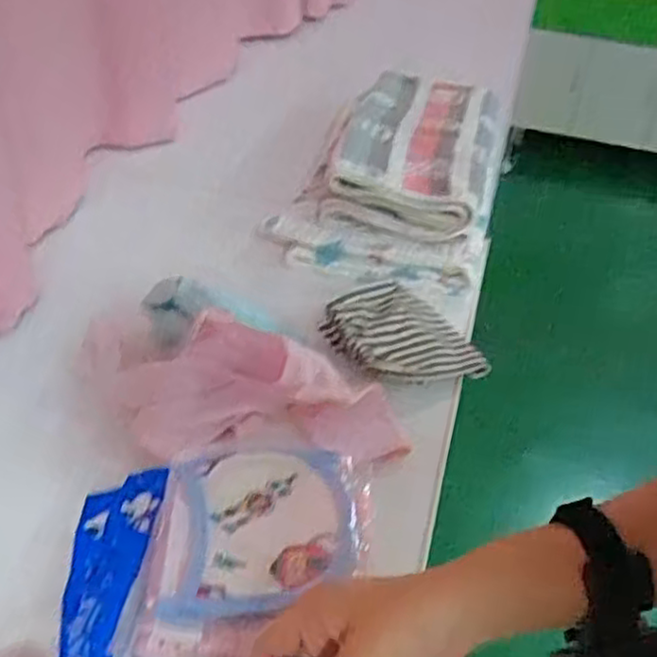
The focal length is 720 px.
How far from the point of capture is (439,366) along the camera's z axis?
700 mm

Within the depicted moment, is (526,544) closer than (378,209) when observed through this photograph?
Yes

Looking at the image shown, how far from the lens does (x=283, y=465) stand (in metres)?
0.545

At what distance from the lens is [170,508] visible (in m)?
0.515

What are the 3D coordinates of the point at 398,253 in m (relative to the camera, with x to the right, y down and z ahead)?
(0.084, -0.088, 0.844)

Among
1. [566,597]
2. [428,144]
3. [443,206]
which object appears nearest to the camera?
[566,597]

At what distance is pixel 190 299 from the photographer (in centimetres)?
70.5

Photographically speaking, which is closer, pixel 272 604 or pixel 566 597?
pixel 566 597

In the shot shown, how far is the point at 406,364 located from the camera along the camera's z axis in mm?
692

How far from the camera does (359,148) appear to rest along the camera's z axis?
0.985 m

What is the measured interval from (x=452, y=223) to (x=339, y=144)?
22.7cm

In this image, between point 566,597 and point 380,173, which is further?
point 380,173

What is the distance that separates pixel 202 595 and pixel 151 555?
6.0cm

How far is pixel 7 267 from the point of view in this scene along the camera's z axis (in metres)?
0.740

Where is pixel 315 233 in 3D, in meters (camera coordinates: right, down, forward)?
(-0.014, -0.113, 0.865)

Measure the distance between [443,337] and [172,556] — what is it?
0.374 m

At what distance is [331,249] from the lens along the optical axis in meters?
0.852

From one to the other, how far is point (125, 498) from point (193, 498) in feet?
0.221

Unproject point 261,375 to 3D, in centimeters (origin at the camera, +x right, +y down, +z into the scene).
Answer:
(-5.8, 4.2, 63.5)

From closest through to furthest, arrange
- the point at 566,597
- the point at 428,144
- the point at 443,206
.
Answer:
the point at 566,597, the point at 443,206, the point at 428,144

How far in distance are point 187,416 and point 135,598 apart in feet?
0.620

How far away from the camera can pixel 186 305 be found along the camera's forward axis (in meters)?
0.706

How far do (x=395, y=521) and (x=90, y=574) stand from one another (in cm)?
26.5
